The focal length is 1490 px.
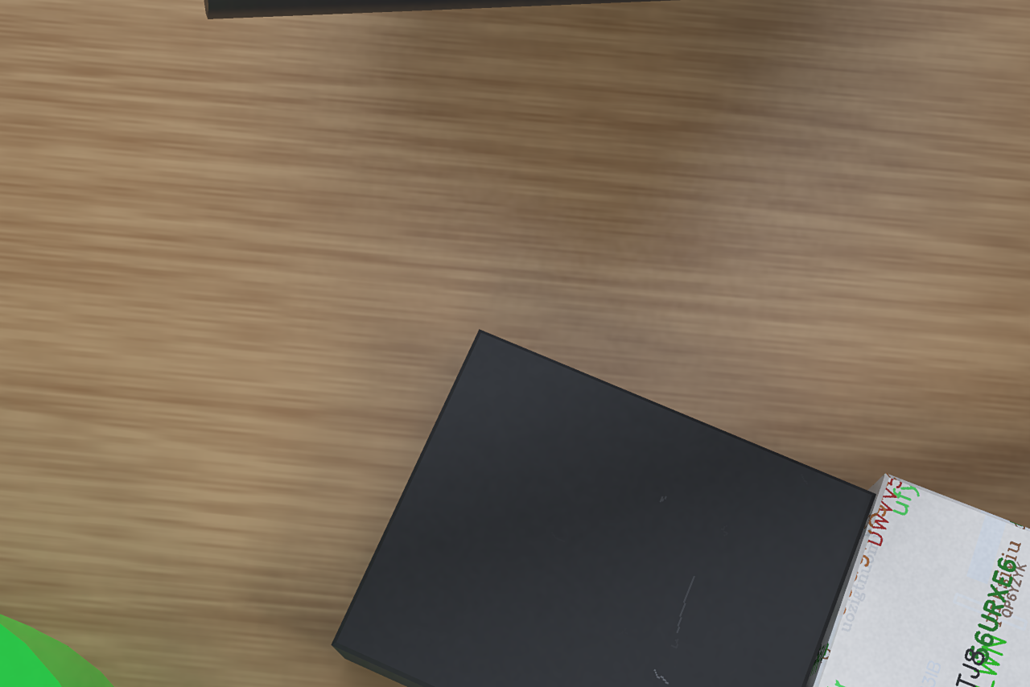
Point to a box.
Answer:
[598, 544]

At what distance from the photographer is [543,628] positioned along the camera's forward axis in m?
0.274

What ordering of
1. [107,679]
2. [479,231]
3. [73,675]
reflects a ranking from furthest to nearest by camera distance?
1. [479,231]
2. [107,679]
3. [73,675]

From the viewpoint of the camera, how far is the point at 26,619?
300mm

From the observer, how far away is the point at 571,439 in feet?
0.936

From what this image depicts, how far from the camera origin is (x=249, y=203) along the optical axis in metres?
0.328

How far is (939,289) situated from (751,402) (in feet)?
0.161

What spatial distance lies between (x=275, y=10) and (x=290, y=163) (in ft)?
0.452

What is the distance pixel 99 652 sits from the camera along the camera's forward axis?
298 mm

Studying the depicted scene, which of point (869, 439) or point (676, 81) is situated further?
point (676, 81)

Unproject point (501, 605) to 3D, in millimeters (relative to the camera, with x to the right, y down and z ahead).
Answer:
(-2, 49, 275)

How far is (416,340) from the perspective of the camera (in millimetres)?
318

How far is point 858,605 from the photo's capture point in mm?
273

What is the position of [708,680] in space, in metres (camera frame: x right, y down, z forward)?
(0.035, 0.061, 0.271)

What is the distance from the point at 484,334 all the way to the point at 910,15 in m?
0.132

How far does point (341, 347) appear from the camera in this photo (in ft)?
1.042

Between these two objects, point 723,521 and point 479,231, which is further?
point 479,231

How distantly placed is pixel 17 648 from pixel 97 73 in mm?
143
